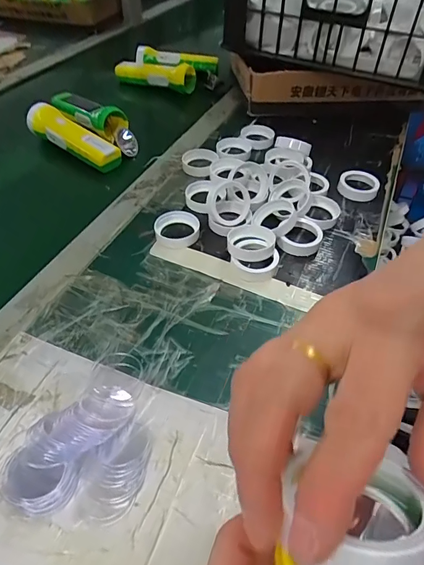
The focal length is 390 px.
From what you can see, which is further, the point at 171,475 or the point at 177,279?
the point at 177,279

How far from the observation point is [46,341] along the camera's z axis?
1.225 feet

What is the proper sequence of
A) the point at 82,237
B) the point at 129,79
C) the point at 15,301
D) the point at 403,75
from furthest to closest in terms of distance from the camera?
1. the point at 129,79
2. the point at 403,75
3. the point at 82,237
4. the point at 15,301

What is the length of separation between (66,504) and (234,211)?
361 mm

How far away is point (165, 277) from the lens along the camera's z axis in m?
0.432

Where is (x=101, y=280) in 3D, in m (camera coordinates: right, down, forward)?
(-0.121, -0.002, 0.427)

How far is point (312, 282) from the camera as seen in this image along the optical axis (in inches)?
16.92

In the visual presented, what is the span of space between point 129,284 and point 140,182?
19.0 centimetres

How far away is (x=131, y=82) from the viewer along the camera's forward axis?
79.1 cm

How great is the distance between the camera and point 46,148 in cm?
62.5

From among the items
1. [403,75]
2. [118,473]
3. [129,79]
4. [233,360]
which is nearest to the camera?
[118,473]

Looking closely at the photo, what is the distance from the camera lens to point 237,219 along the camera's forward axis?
50.0cm

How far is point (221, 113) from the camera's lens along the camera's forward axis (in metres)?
0.706

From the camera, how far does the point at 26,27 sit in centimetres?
115.7

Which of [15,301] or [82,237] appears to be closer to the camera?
[15,301]

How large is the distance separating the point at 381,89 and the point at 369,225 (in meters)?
0.279

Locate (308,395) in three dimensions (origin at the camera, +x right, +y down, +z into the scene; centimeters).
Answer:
(3.3, 3.9, 13.4)

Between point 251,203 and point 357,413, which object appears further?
point 251,203

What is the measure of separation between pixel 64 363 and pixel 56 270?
12.0 cm

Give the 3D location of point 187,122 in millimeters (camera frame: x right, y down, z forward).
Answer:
(-50, -329, 805)

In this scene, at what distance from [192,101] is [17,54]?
1.494 feet

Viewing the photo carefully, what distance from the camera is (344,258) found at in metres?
0.460

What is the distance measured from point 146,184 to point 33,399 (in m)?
0.323
